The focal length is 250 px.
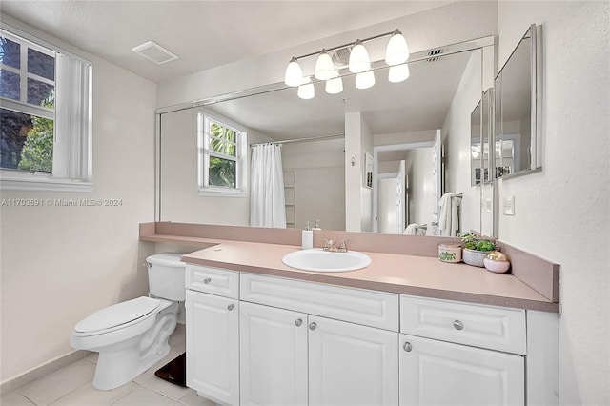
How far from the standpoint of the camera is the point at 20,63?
5.22 ft

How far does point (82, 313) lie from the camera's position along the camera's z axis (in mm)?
1851

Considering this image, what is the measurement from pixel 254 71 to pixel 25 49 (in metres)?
1.45

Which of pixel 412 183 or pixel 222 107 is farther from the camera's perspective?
pixel 222 107

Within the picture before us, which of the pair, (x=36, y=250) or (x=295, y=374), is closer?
(x=295, y=374)

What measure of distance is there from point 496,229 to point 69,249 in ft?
8.85

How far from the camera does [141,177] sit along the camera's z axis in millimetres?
2252

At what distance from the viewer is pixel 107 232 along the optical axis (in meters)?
2.00

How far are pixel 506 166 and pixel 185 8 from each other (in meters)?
1.90

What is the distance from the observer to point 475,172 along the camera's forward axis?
1350mm

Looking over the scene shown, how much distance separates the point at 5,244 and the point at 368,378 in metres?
2.17

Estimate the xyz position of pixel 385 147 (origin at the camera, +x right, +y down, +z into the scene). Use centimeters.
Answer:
(50, -35, 156)

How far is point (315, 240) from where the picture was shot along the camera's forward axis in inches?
69.0

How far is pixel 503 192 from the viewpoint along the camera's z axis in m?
1.16

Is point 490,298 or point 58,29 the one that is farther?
point 58,29

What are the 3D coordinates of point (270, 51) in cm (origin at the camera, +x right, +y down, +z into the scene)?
(-26, -113, 187)

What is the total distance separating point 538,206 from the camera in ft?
2.83

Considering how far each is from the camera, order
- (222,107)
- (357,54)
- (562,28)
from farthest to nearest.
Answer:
(222,107) → (357,54) → (562,28)

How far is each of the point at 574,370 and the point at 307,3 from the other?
1901mm

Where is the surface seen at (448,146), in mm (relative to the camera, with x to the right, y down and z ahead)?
(824, -326, 1432)

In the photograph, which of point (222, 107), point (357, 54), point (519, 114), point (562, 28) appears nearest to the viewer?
point (562, 28)

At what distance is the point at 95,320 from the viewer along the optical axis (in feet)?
5.05

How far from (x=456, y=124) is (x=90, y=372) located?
285 centimetres
